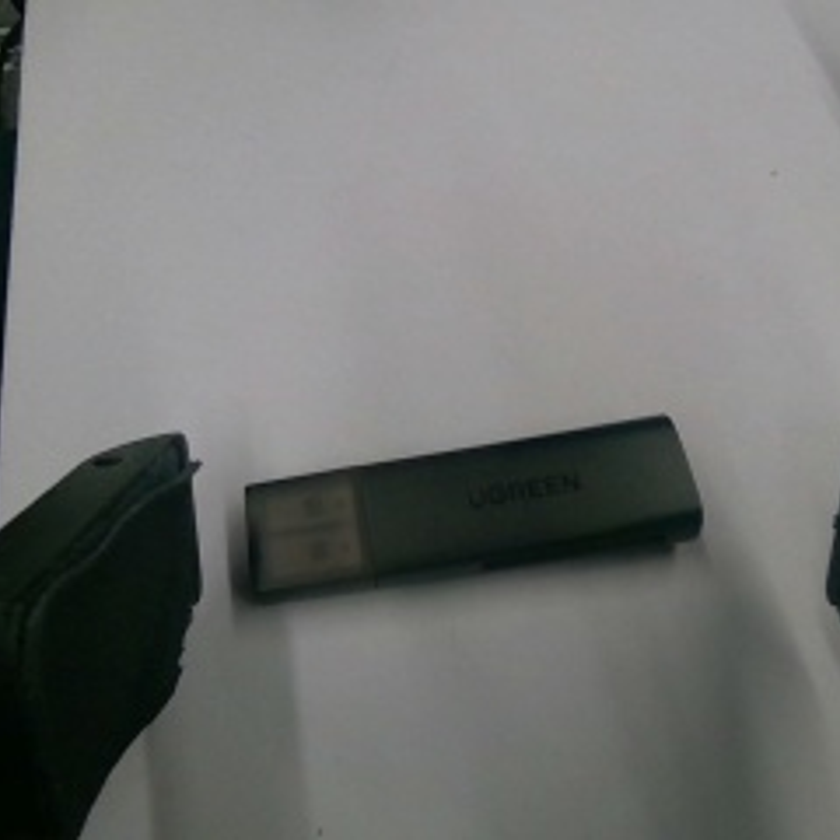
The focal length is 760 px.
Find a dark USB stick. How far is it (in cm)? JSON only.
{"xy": [470, 505], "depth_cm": 10.4}
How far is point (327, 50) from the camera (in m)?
0.152
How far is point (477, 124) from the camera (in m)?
0.146
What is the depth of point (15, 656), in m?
0.055
